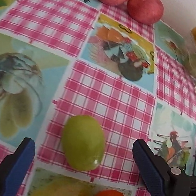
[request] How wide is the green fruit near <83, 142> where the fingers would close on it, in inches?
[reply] I'd say 1.5 in.
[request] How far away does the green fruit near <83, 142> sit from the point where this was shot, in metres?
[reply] Approximately 0.117 m.
